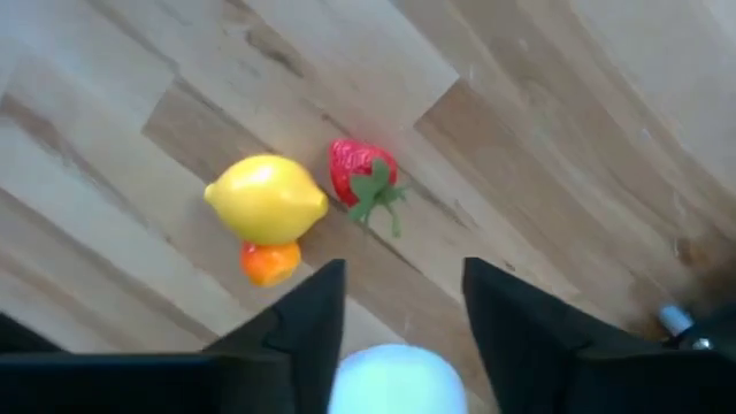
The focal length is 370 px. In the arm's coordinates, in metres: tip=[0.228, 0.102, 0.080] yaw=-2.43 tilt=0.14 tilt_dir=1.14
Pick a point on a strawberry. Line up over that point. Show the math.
Strawberry: pixel (362, 173)
Where the gripper would land: (421, 172)
Gap right in the image ≈ -0.025 m
Gap up in the image ≈ 0.009 m
Image right, in the arm's axes = (cos(yaw), sin(yaw)) = (cos(-2.43), sin(-2.43)) = (-0.757, -0.653)
Image up, in the arm's axes = (-sin(yaw), cos(yaw)) = (0.653, -0.757)
Move = gap right · image right + gap up · image up = -0.025 · (-0.757, -0.653) + 0.009 · (0.653, -0.757) = (0.025, 0.010) m
Target = tip + move = (0.228, 0.102) + (0.025, 0.010) = (0.253, 0.112) m
Length of the move = √(0.025² + 0.010²) = 0.027 m
Lined up before the move (within 0.02 m)? 0.027 ≥ 0.02, so no
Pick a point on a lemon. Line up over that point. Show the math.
Lemon: pixel (267, 198)
Where the gripper would land: (421, 172)
Gap right in the image ≈ -0.068 m
Gap up in the image ≈ -0.002 m
Image right, in the arm's axes = (cos(yaw), sin(yaw)) = (cos(-2.43), sin(-2.43)) = (-0.757, -0.653)
Image up, in the arm's axes = (-sin(yaw), cos(yaw)) = (0.653, -0.757)
Move = gap right · image right + gap up · image up = -0.068 · (-0.757, -0.653) + (-0.002) · (0.653, -0.757) = (0.050, 0.046) m
Target = tip + move = (0.228, 0.102) + (0.050, 0.046) = (0.278, 0.148) m
Length of the move = √(0.050² + 0.046²) = 0.068 m
Lined up before the move (within 0.02 m)? 0.068 ≥ 0.02, so no
